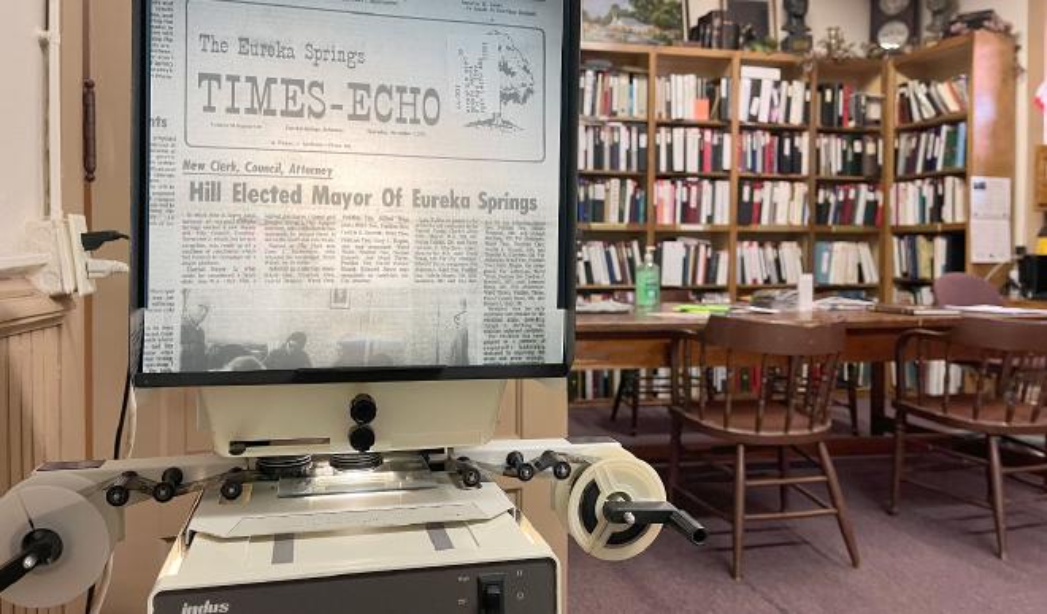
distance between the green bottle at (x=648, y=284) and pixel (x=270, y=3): 2.32 m
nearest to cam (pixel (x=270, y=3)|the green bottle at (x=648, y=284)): pixel (x=270, y=3)
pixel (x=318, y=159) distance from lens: 1.94 m
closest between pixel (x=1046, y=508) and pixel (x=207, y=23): pixel (x=207, y=23)
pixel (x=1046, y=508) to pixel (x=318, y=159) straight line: 2.90 m
